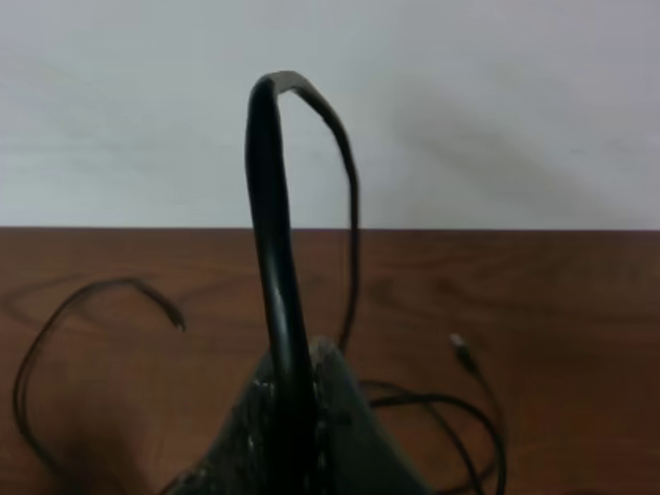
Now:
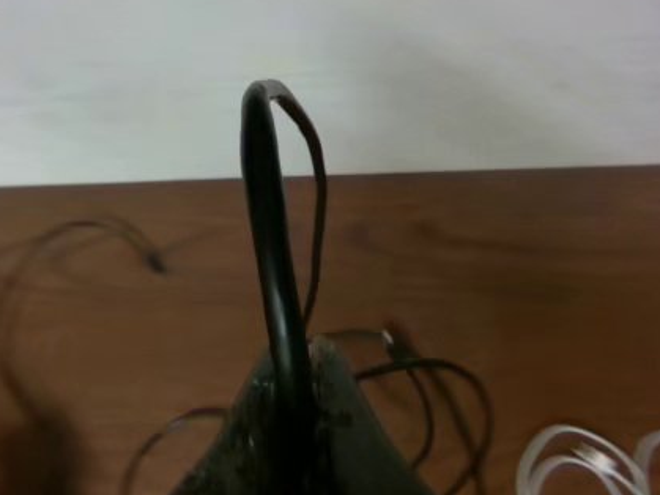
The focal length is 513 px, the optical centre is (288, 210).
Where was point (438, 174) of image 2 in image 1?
[461, 232]
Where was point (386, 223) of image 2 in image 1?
[409, 279]
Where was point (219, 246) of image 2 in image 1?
[242, 295]
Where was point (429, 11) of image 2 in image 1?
[458, 78]
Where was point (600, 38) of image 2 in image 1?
[625, 108]
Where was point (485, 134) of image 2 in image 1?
[509, 195]
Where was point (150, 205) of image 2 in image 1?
[175, 251]
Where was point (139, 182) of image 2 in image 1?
[165, 227]
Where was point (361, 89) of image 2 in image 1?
[389, 148]
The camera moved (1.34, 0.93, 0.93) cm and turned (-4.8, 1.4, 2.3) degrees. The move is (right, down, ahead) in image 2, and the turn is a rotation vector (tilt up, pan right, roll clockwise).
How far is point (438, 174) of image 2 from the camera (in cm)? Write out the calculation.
In image 1: (461, 232)
Lens distortion: small
Corrected for the turn = (461, 232) rotated by (4.8, -1.4, -2.3) degrees = (447, 182)
Shift in x = 447 - 438 = 9 px, too small to triangulate
Depth ≈ 59.5 cm
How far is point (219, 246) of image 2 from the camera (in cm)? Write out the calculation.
In image 1: (242, 295)
Lens distortion: small
Corrected for the turn = (242, 295) rotated by (4.8, -1.4, -2.3) degrees = (232, 254)
Shift in x = 232 - 219 = 13 px
Pixels from centre = 232 - 288 = -56 px
Depth = (focal length × move right - pixels from centre × move ahead) / shift = (513 × 1.34 - (-56) × 0.93) / 13 = (687.42 - (-52.08)) / 13 = 739.5 / 13 = 56.9 cm
